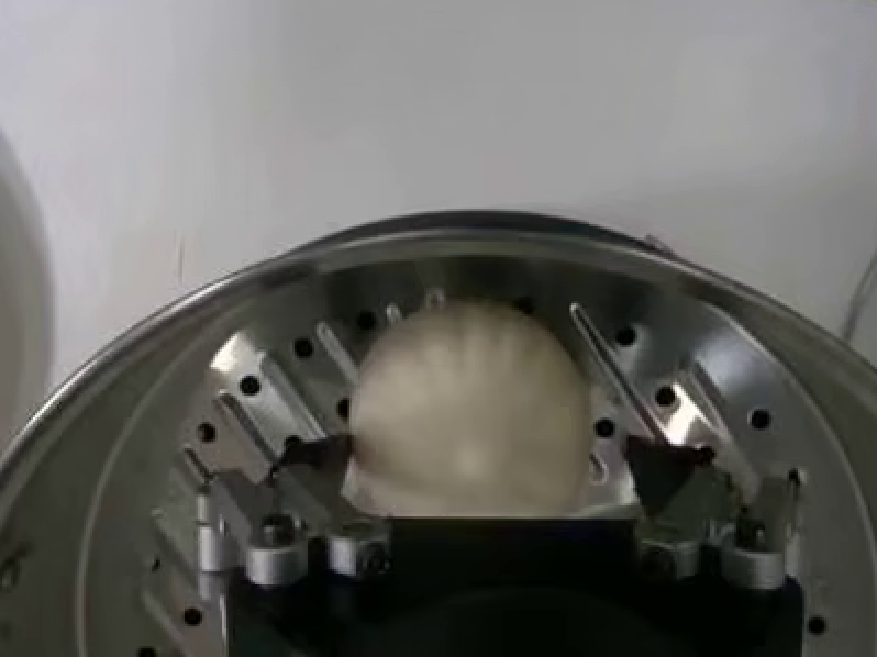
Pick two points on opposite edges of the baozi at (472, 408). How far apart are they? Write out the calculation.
Real span ≈ 7.3 cm
Edges: (350, 408), (592, 408)
Span in the image = 592 − 350 = 242 px
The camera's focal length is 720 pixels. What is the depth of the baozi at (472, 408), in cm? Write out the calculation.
Distance = focal length × real span / span in the image = 720 × 7.3 / 242 = 21.7 cm
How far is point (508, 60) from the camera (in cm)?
37.2
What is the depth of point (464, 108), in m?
0.375
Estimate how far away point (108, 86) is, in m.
0.375
